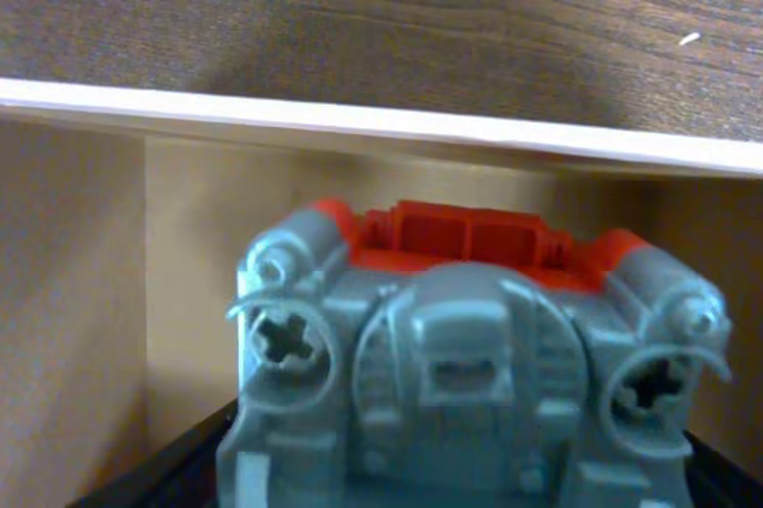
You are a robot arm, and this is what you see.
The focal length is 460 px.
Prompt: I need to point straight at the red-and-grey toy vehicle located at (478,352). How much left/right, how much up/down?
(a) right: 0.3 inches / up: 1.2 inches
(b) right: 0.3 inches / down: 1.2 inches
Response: a

